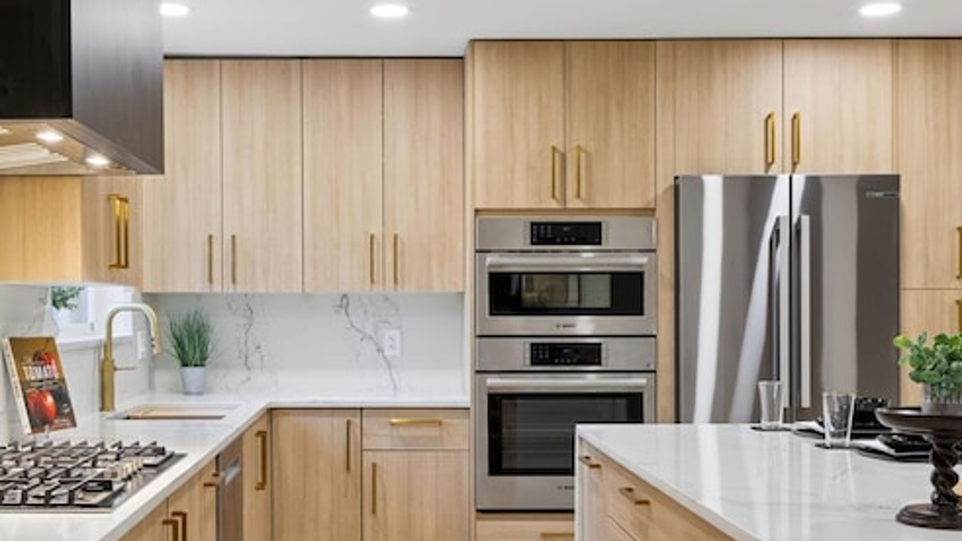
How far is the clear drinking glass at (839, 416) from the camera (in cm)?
307.0
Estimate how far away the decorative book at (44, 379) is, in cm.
367.4
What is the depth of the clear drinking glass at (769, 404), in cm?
339.1
